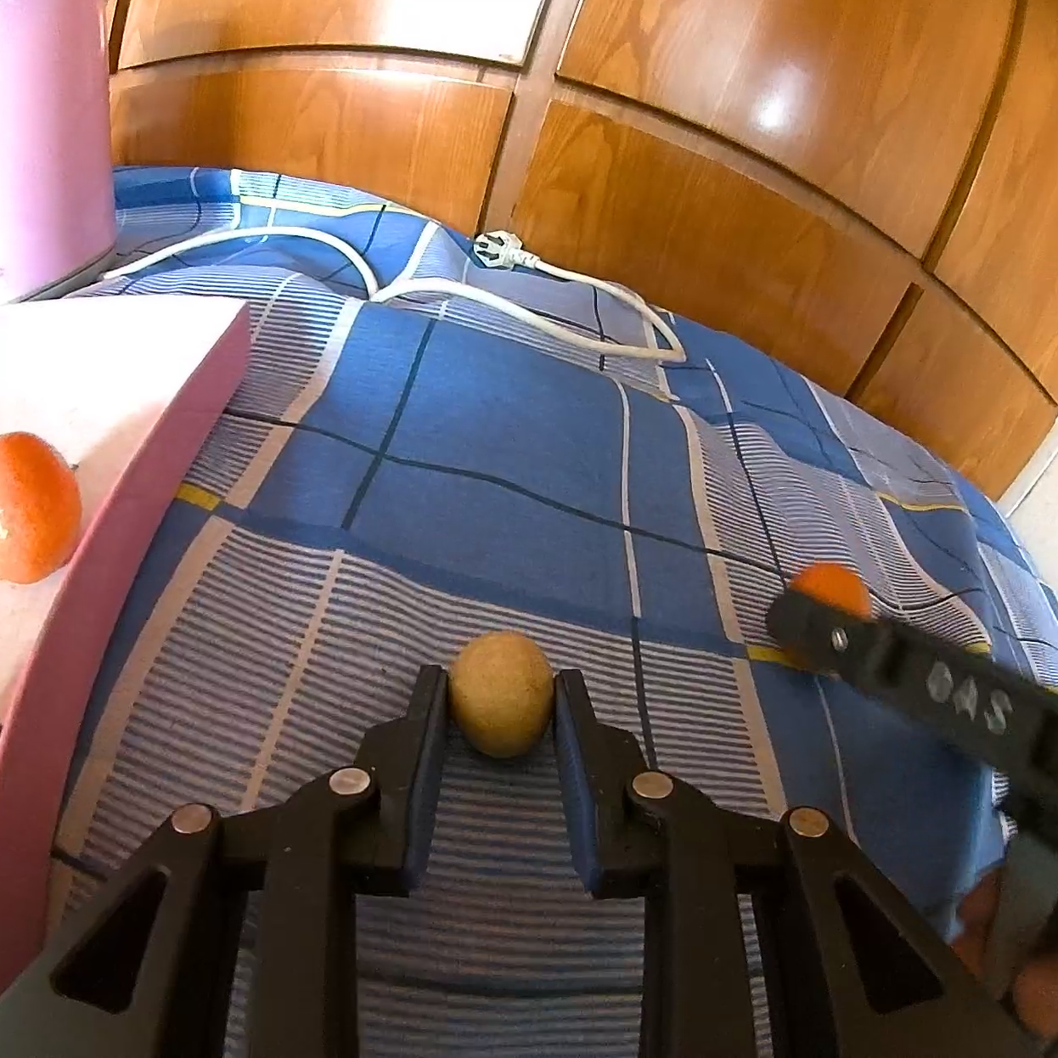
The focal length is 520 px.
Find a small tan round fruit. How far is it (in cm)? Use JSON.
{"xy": [503, 706], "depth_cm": 10.8}
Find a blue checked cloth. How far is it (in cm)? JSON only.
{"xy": [503, 430], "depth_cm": 20.8}
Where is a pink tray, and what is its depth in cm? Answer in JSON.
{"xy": [104, 565], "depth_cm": 9.6}
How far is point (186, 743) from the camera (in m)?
0.10
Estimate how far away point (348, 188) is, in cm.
32.7
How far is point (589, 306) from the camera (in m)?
0.31
